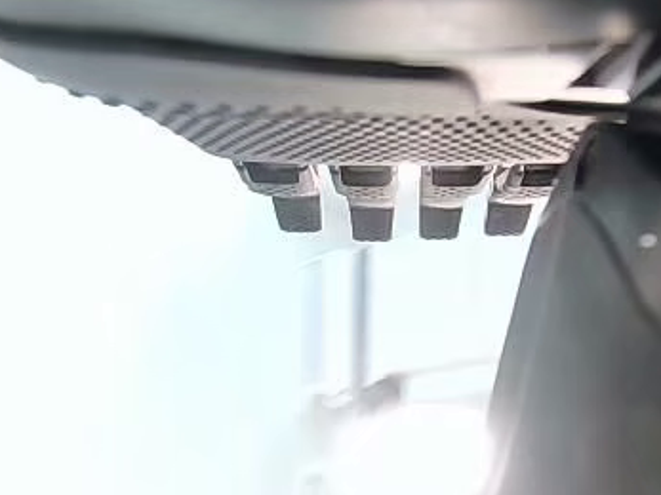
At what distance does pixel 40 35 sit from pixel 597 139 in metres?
0.053

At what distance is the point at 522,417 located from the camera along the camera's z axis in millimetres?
65

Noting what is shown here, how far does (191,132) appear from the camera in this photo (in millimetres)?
83

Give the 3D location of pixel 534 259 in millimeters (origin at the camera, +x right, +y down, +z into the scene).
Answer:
(24, 1, 66)

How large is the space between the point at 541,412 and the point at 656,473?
0.047 ft

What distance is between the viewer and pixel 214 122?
0.248ft

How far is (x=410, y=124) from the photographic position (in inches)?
2.78

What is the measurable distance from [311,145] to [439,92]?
0.029 meters

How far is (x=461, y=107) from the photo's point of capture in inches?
2.47

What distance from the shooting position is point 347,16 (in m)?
0.049

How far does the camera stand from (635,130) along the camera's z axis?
5.4 cm

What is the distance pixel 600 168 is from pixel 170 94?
0.044 m

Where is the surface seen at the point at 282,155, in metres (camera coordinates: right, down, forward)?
(-0.007, -0.014, 0.093)

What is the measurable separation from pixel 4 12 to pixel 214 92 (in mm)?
18

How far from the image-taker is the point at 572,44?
0.048 m

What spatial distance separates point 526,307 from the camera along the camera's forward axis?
6.6cm

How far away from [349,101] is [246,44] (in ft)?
0.046

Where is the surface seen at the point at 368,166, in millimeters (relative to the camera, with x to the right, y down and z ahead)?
(7, -14, 98)
